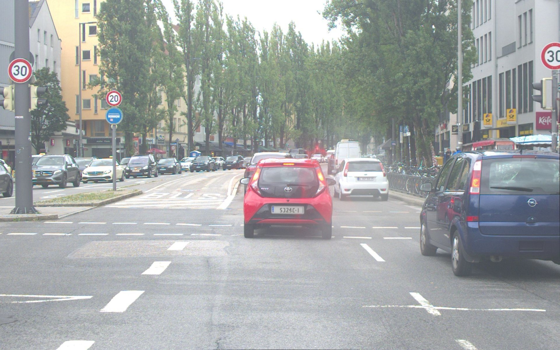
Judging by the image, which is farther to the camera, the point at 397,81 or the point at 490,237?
the point at 397,81

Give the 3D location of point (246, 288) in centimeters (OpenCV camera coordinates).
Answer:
(-36, 132, 1129)

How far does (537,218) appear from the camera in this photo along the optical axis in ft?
38.2

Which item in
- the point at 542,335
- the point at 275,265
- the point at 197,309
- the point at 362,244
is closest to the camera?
the point at 542,335

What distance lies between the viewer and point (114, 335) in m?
8.34

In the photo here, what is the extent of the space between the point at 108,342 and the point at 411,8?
5832 centimetres

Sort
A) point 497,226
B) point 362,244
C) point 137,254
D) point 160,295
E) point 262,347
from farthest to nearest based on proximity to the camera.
point 362,244, point 137,254, point 497,226, point 160,295, point 262,347

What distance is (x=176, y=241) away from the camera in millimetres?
17145

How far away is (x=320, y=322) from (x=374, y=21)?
59.3 m

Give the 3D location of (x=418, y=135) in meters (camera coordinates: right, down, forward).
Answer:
(10.21, -2.60, 72.85)

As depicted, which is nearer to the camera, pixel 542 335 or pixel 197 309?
pixel 542 335

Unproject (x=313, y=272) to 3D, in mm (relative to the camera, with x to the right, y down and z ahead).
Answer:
(457, 1299, 12974)

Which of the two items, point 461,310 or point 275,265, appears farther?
point 275,265

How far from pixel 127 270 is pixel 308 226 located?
5.49 meters

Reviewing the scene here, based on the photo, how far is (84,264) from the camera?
541 inches

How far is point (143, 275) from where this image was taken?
12551 mm

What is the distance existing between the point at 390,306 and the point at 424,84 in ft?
172

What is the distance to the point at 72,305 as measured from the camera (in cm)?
1007

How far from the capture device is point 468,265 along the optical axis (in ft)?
40.0

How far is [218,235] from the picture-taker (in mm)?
18401

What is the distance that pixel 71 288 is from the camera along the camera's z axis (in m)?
11.2

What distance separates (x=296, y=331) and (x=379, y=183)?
2464 centimetres

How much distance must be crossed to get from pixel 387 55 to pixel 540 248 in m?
55.5
